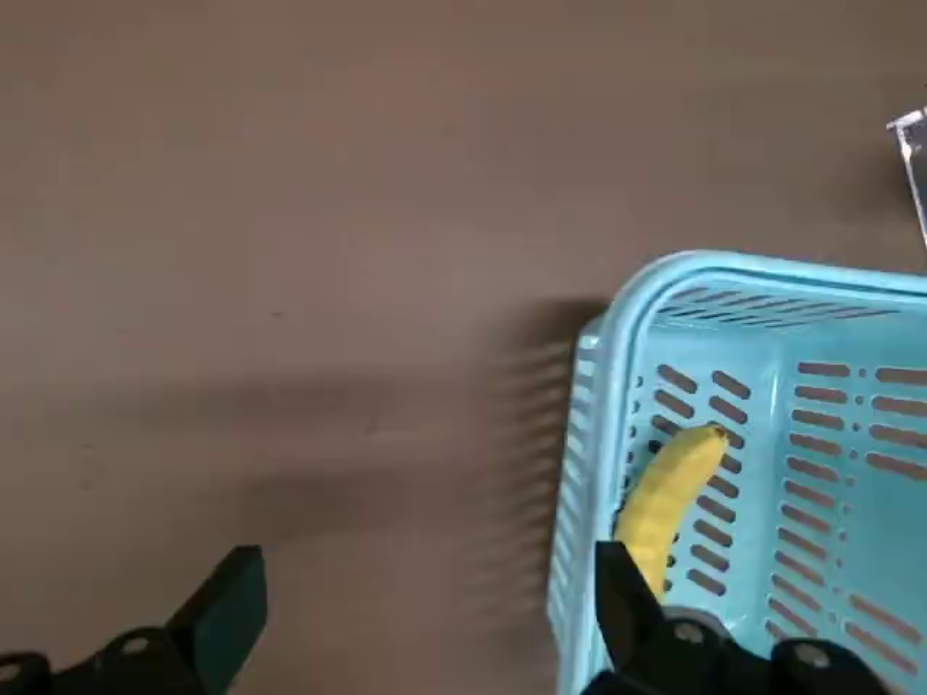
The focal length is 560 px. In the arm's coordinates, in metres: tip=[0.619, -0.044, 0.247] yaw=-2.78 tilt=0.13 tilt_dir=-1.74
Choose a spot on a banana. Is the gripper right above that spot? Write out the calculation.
Banana: pixel (671, 484)
Where the gripper would land: (432, 426)
Gap right in the picture ≈ 0.151 m
Gap up in the picture ≈ -0.033 m
Picture right, in the arm's axes = (cos(yaw), sin(yaw)) = (cos(-2.78), sin(-2.78)) = (-0.935, -0.354)
Picture up, in the arm's axes = (-sin(yaw), cos(yaw)) = (0.354, -0.935)
Move = gap right × picture right + gap up × picture up = 0.151 × (-0.935, -0.354) + (-0.033) × (0.354, -0.935) = (-0.153, -0.023) m
Goal = tip + move = (0.619, -0.044) + (-0.153, -0.023) = (0.466, -0.067) m
Length of the move = √((-0.153)² + (-0.023)²) = 0.155 m
Lined up (within 0.02 m)? 0.155 ≥ 0.02, so no
